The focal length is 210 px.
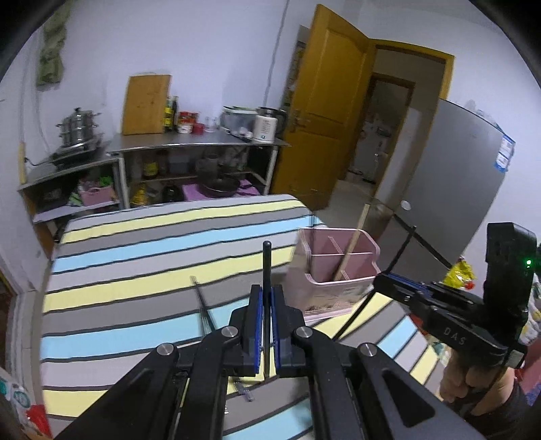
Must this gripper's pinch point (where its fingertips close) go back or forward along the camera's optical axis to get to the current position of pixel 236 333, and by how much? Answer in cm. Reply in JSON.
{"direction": "back", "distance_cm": 5.3}

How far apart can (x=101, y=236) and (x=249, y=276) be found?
385mm

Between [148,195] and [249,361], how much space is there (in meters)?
1.629

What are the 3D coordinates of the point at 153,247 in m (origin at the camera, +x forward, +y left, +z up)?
(0.416, 0.256, -0.024)

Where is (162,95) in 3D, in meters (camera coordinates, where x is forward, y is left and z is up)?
(1.033, 0.718, 0.959)

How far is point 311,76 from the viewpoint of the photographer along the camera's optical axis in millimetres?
1176

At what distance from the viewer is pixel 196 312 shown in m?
0.326

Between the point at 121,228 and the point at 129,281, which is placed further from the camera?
the point at 121,228

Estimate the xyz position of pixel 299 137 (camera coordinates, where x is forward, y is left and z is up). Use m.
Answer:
(1.491, -0.247, 0.780)

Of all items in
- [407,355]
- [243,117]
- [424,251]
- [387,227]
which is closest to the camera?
[407,355]

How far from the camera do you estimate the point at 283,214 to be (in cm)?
63.6

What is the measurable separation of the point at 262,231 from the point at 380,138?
13.283 feet

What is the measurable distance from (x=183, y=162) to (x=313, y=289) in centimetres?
142.1

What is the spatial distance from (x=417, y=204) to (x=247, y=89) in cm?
147.6

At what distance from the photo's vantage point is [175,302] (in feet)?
1.084

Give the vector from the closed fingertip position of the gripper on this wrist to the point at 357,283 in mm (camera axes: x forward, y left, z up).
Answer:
(186, -148, -43)

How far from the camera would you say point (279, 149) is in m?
1.518

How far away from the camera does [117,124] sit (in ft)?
3.331

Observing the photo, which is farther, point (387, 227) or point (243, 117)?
point (243, 117)

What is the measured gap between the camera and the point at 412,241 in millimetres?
978

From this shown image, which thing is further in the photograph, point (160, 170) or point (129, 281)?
point (160, 170)

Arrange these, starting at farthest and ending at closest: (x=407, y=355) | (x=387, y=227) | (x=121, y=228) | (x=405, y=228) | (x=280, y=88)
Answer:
(x=280, y=88), (x=387, y=227), (x=405, y=228), (x=121, y=228), (x=407, y=355)

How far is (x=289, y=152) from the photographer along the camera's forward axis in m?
1.540

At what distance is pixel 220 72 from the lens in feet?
3.843

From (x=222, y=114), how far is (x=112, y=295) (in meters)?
1.517

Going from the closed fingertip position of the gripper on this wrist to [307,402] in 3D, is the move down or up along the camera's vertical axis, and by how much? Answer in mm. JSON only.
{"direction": "down", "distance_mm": 213}

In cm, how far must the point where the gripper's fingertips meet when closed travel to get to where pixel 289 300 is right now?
25.0
